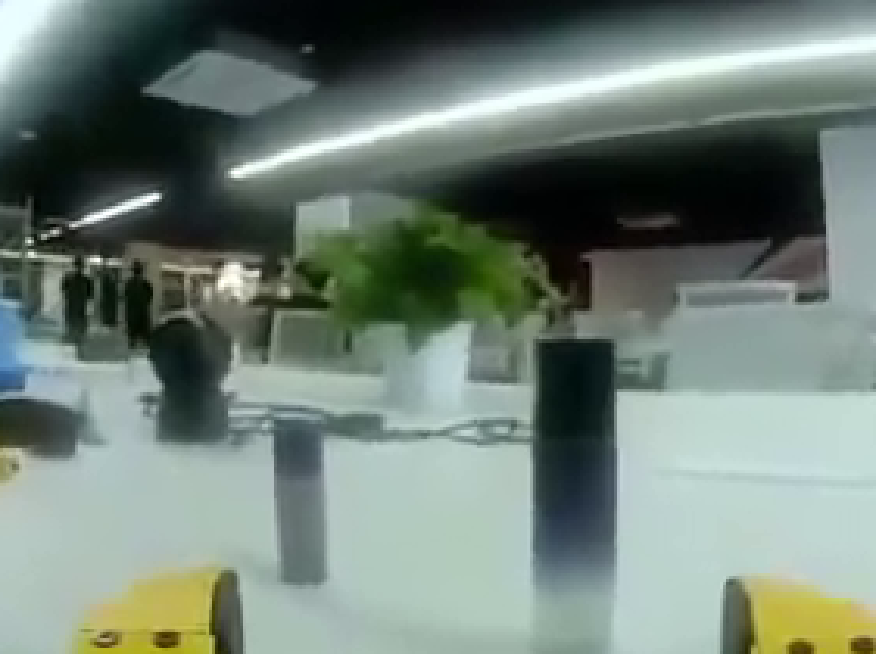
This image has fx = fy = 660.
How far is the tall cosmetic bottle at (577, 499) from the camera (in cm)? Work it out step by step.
Physical span ≈ 3.0 cm
Endpoints: (531, 499), (615, 499)
Span in pixels = 615 - 531 = 84 px
Depth = focal length * physical span / span in pixels = 660 * 3.0 / 84 = 23.6 cm
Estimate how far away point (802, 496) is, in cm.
41.9
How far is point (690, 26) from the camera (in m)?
3.52
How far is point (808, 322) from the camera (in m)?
1.31
